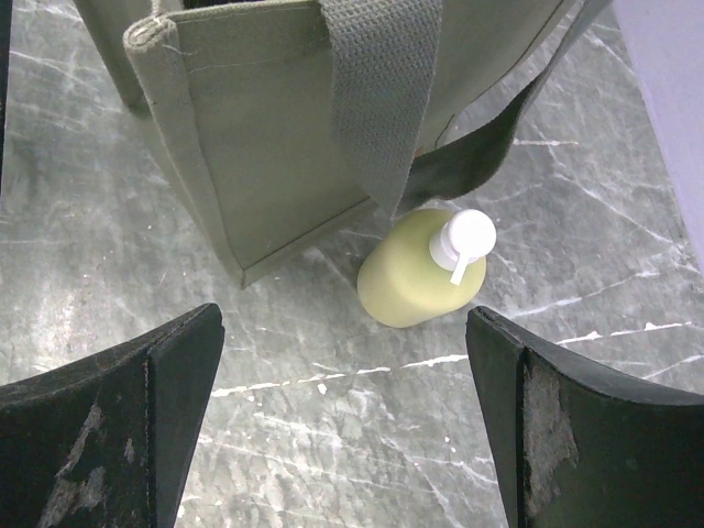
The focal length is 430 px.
Q1. What depth does the camera see the bag at <284, 112> at?
A1. 18.3 centimeters

Q2. How deep is the white cap relative to the fingertips, in the gripper's pointing direction?
A2. 8.9 centimeters

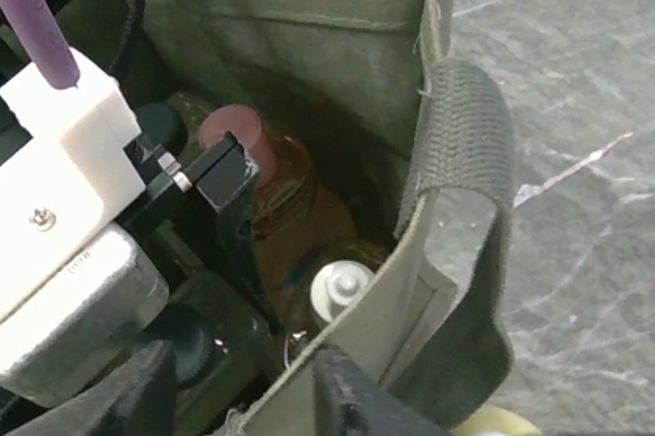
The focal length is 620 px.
Q3. What depth does the camera see the strap at <463, 152> at?
A3. 14.9 centimeters

Q4. How deep is the bag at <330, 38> relative to the fingertips, in the gripper's pointing direction?
A4. 13.7 centimeters

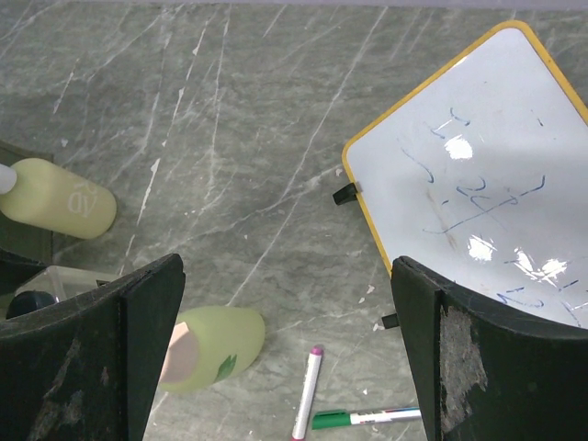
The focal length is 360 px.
Q5. What depth does the camera see the white cap at <6, 174> at?
A5. 37.6 centimeters

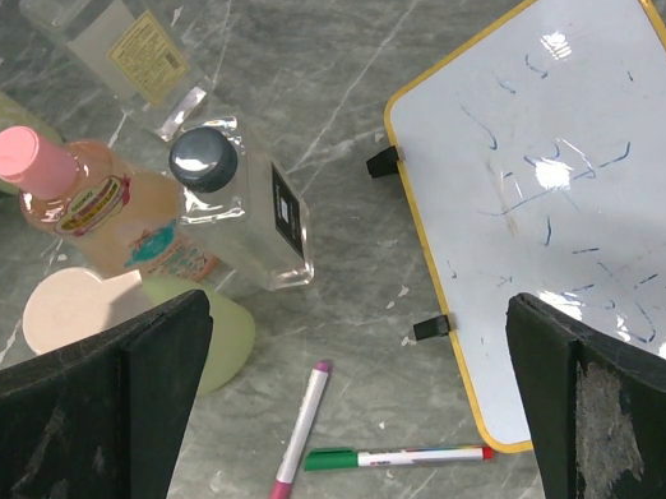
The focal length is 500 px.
Q6. What depth does the camera see the pink marker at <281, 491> at?
A6. 37.4 centimeters

